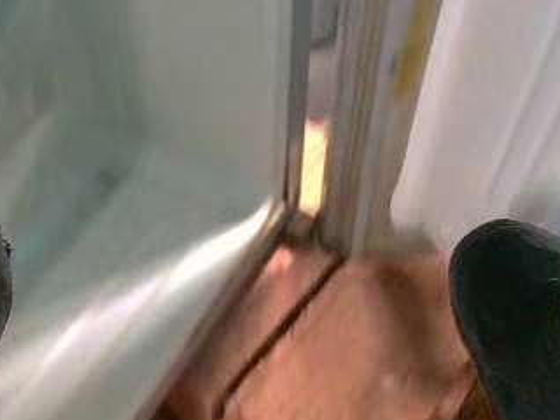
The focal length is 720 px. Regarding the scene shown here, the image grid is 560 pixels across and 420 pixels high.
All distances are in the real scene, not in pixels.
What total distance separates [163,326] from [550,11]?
0.224m

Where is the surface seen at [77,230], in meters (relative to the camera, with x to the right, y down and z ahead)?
(-0.110, 0.011, 0.377)

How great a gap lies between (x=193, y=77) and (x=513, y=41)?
16.1 centimetres

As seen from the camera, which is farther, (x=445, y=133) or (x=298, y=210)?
(x=298, y=210)

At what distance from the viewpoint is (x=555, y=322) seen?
0.079m

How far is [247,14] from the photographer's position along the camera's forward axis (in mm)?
309

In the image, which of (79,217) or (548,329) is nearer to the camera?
(548,329)

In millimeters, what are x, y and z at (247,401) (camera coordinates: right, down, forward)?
(-18, 108, 393)

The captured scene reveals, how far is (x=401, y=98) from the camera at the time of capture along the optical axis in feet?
1.008

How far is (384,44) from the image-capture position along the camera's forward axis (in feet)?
0.954

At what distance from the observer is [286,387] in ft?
1.305

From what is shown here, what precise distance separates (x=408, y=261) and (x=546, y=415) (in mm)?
353

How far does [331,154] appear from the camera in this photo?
1.185 ft

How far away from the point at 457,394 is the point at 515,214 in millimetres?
168

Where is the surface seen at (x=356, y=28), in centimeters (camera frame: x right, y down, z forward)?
(3.1, -7.4, 29.5)

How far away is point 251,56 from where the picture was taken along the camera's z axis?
0.327m

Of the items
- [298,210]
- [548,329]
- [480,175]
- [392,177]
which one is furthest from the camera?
[298,210]

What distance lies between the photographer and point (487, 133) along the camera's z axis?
0.913ft

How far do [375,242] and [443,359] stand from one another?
0.080 meters

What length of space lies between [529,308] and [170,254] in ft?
0.998

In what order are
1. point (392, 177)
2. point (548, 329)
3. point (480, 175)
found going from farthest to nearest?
point (392, 177) > point (480, 175) > point (548, 329)

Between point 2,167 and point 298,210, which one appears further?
point 298,210

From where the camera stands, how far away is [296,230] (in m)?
0.426
